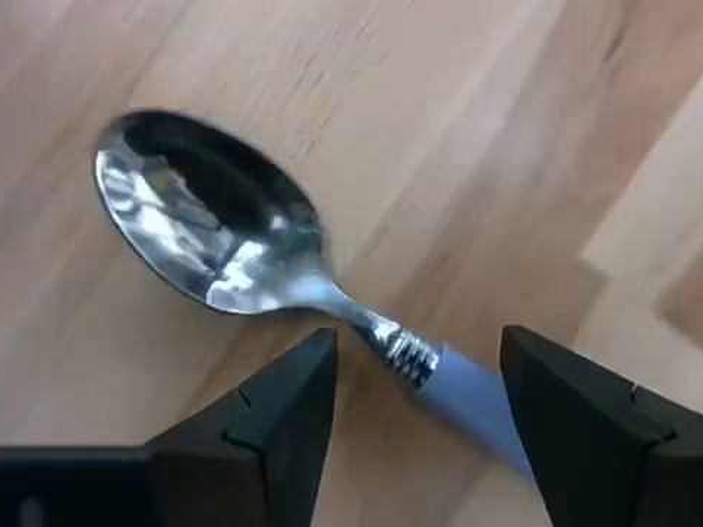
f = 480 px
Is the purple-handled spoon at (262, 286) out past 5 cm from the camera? Yes
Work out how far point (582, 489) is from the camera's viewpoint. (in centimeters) 7.1 cm from the camera.
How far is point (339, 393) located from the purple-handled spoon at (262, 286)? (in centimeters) roughly 3.1 cm
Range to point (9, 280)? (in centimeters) 11.1 cm.
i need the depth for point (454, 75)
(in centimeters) 11.3 cm.
